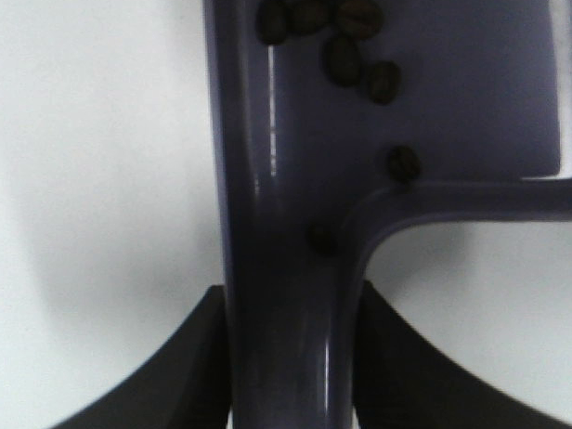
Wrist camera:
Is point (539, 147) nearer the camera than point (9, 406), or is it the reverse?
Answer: point (539, 147)
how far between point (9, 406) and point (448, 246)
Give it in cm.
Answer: ~15 cm
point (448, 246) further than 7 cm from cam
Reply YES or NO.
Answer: YES
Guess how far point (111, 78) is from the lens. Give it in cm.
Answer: ~12 cm
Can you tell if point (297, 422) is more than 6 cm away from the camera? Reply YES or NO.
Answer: YES
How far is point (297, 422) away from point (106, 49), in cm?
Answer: ~11 cm
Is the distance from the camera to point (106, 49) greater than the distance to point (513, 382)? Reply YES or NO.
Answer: NO
